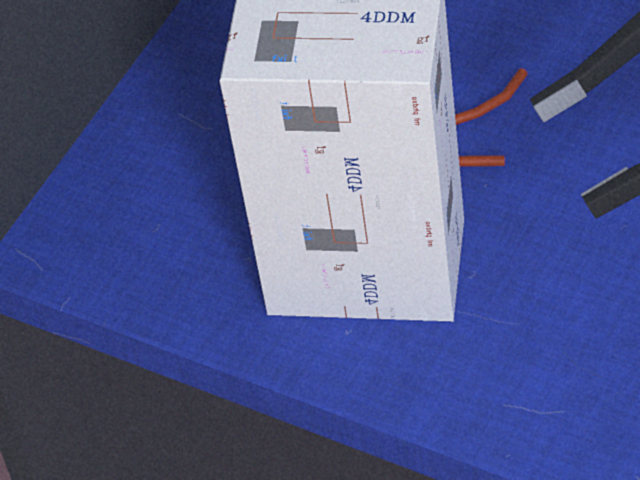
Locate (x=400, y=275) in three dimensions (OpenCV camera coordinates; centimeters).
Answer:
(4.1, 1.8, 115.2)

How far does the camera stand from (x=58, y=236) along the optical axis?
1.242 metres

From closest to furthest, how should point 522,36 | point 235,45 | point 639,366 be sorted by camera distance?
point 235,45 → point 639,366 → point 522,36

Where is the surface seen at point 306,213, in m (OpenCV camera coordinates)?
(-0.007, -0.013, 1.122)

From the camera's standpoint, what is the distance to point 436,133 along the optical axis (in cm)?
107.1

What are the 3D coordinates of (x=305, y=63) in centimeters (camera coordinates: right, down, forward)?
(-0.7, -8.2, 105.2)

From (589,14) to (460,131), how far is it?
0.370 ft

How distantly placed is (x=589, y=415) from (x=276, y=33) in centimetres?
24.9

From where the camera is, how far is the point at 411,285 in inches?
45.55

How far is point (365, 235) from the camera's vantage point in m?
1.130

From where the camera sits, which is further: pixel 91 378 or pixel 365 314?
pixel 91 378

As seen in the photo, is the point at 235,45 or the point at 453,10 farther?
the point at 453,10

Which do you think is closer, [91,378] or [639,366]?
[639,366]

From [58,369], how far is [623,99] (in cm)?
37.0

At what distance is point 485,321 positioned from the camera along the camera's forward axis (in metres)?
1.175

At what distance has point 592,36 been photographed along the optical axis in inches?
50.92

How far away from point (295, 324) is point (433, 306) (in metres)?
0.074

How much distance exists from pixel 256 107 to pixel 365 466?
889 millimetres

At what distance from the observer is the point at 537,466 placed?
111.7 centimetres

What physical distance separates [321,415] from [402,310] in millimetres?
69

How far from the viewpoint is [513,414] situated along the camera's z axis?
1.137 metres

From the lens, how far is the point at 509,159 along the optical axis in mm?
1242

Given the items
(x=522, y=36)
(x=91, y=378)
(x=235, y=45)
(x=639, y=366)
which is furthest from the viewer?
(x=91, y=378)
